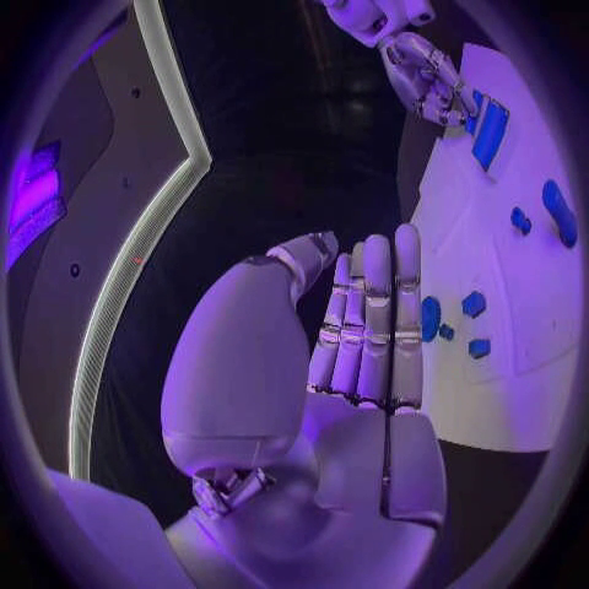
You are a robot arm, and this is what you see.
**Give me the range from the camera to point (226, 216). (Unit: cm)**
That's 95.2 cm.

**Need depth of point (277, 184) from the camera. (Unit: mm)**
Estimated at 947 mm.

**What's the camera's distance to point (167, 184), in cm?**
I'd say 103.5 cm.

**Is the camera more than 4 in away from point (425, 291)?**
yes

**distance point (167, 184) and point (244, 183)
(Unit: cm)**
They're about 73.5 cm apart.

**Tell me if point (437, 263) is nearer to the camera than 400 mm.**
yes

